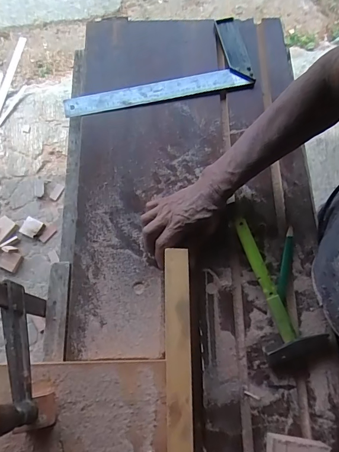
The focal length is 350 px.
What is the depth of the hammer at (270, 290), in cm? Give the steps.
Edges: (242, 217), (278, 364)
Actual span across the line of sight ≈ 22.7 cm
Span in the image = √((278 − 242)² + (364 − 217)²) = 151 px
Distance = focal length × actual span / span in the image = 350 × 22.7 / 151 = 52.6 cm
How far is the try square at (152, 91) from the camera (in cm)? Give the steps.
Edges: (63, 101), (251, 63)
Actual span across the line of sight ≈ 36.1 cm
Span in the image = √((251 − 63)² + (101 − 63)²) = 192 px
Distance = focal length × actual span / span in the image = 350 × 36.1 / 192 = 65.8 cm
